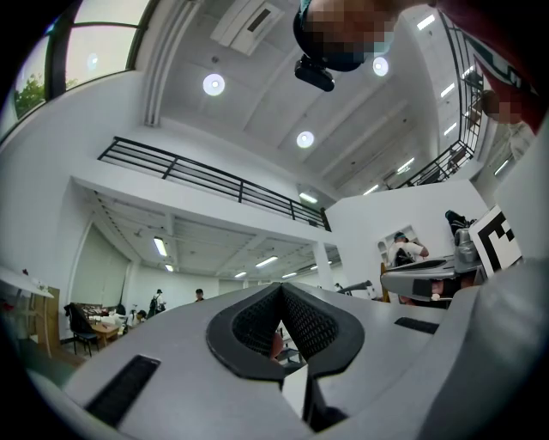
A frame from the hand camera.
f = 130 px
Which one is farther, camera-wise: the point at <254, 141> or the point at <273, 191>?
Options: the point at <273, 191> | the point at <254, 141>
the point at <254, 141>
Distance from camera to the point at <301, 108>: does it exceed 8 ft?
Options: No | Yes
Yes
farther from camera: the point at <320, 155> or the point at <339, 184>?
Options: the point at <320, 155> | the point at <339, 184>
the point at <339, 184>
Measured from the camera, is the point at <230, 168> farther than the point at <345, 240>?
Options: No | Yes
No
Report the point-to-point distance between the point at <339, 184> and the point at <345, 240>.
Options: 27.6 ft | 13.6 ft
13.6 ft
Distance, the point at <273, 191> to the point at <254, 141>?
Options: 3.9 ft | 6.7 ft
6.7 ft
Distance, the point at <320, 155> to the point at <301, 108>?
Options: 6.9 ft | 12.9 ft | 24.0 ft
6.9 ft
